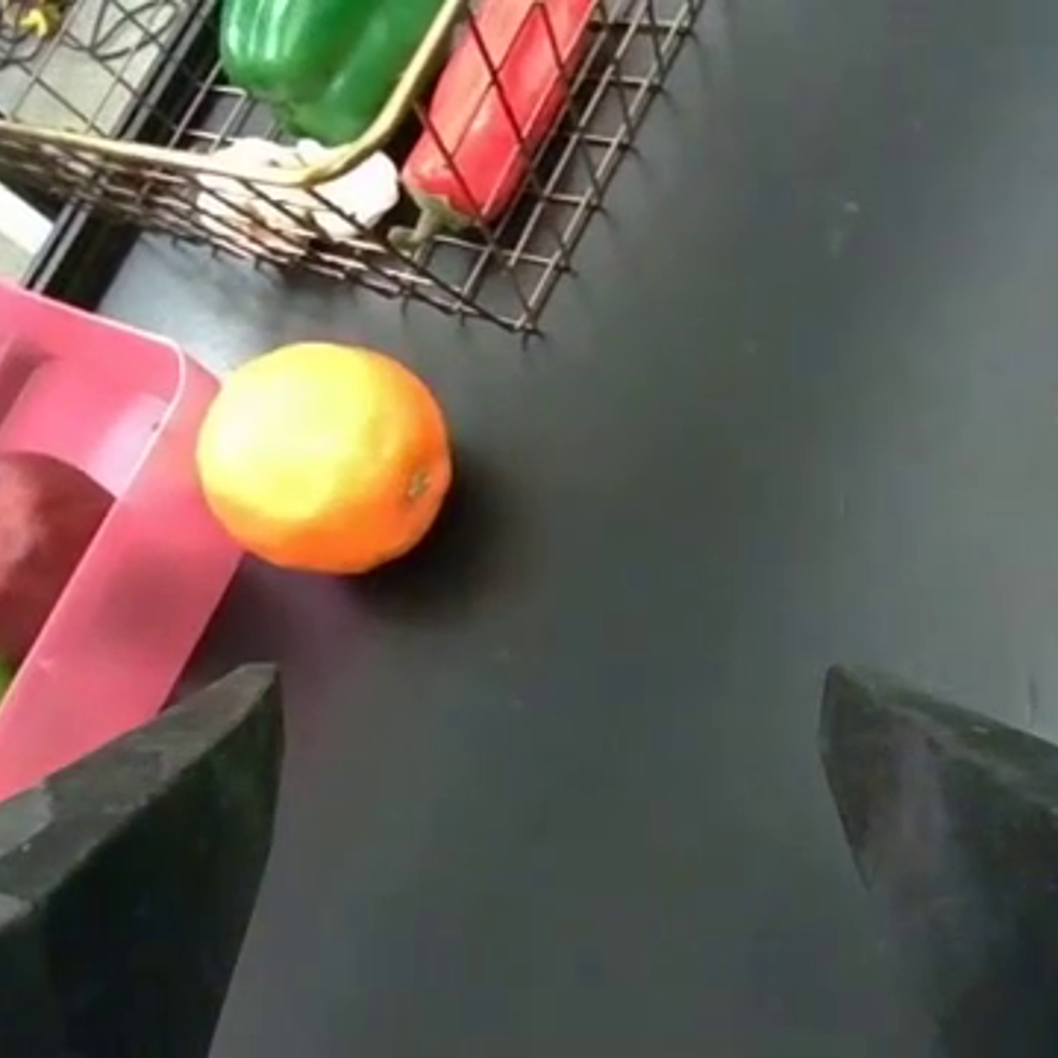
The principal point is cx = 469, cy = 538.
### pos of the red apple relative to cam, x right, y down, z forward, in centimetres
(-14.5, -0.2, 29.7)

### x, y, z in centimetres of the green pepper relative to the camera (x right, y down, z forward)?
(-5.5, -17.3, 33.8)

